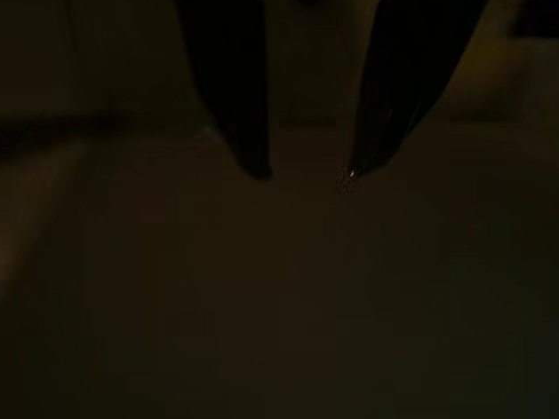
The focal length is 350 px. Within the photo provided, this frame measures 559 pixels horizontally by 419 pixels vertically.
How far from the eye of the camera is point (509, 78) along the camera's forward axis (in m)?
0.873

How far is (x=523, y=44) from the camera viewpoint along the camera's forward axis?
0.846m

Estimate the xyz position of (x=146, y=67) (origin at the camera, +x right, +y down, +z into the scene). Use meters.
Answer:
(-0.320, -0.342, 0.847)

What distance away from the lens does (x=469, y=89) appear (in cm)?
86.8

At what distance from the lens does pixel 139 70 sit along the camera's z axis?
2.782ft

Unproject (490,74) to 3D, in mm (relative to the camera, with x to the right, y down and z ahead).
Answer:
(515, -331, 861)

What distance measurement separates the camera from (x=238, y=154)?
0.090 m

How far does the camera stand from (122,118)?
861 millimetres

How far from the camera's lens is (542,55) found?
2.807 feet

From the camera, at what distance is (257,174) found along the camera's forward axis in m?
0.095

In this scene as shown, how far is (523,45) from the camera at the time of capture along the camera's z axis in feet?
2.778
